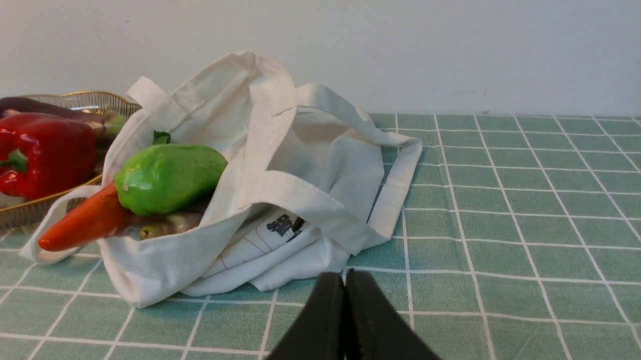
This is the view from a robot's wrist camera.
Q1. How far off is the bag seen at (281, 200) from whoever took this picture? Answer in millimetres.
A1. 295 mm or so.

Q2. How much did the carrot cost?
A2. I can't tell the carrot's price from the photo.

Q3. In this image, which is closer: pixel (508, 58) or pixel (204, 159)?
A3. Pretty sure it's pixel (204, 159).

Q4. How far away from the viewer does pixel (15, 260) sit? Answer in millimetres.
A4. I'd estimate 363 mm.

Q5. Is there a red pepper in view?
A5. Yes, on the left.

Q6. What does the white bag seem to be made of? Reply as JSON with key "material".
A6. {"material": "fabric"}

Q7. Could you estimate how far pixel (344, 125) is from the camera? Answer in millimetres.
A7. Pixel (344, 125) sits about 501 mm away.

